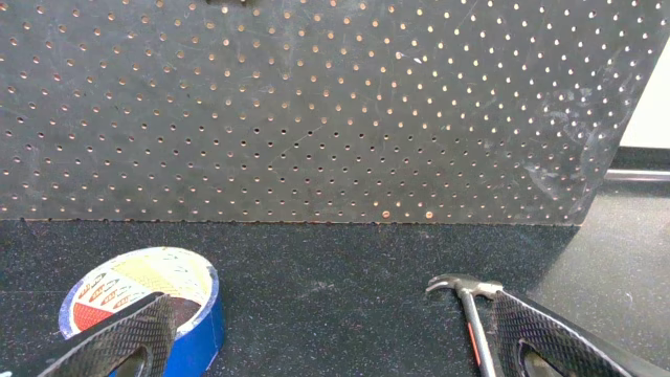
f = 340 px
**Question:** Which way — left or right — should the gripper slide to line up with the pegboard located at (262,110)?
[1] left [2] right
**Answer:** 1

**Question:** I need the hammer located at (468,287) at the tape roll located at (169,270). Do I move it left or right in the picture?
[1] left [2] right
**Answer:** 1

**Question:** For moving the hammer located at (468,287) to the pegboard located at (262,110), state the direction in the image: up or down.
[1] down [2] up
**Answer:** 2

